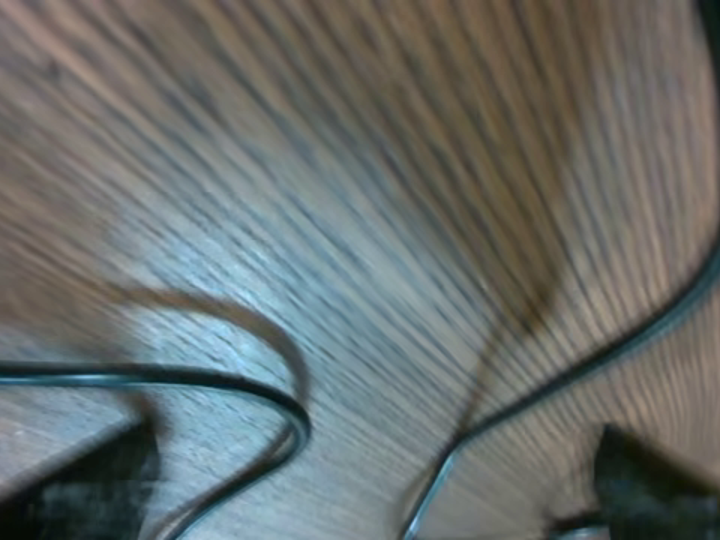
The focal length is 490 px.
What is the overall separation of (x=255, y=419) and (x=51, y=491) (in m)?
0.040

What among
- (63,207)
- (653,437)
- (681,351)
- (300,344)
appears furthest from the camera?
(653,437)

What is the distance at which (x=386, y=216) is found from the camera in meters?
0.071

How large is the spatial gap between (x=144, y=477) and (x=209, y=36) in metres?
0.076

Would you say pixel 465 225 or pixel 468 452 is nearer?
pixel 465 225

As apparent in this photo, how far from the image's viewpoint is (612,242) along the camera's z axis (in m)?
0.084

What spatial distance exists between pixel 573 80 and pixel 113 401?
9.0 cm

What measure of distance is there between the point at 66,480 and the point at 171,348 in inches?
0.90

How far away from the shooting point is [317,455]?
0.115 metres

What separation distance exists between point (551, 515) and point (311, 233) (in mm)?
175

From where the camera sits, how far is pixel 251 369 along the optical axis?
8.9cm

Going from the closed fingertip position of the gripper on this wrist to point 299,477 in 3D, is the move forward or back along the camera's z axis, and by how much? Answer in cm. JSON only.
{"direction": "forward", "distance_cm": 2.6}

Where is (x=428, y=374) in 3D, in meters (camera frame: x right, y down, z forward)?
(0.014, 0.022, 0.101)

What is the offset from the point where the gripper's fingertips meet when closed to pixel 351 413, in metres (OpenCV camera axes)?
(-0.005, -0.003, 0.010)

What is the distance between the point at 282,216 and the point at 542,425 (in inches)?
3.88

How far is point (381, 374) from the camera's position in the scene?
0.097 meters

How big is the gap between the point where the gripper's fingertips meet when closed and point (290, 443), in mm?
24

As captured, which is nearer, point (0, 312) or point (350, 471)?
point (0, 312)

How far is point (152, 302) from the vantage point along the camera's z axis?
0.241 feet

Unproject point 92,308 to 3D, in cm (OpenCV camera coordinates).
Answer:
(-3.9, 0.6, 7.2)

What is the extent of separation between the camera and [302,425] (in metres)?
0.104

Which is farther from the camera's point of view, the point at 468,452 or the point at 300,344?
the point at 468,452

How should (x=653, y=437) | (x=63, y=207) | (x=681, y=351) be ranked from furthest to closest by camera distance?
1. (x=653, y=437)
2. (x=681, y=351)
3. (x=63, y=207)

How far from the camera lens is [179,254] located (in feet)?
0.225

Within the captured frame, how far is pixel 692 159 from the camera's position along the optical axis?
0.243 ft

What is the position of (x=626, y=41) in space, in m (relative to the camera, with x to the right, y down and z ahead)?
(0.033, -0.029, 0.059)

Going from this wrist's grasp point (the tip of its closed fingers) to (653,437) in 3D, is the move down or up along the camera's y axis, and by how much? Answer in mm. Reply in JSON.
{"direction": "down", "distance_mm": 20}
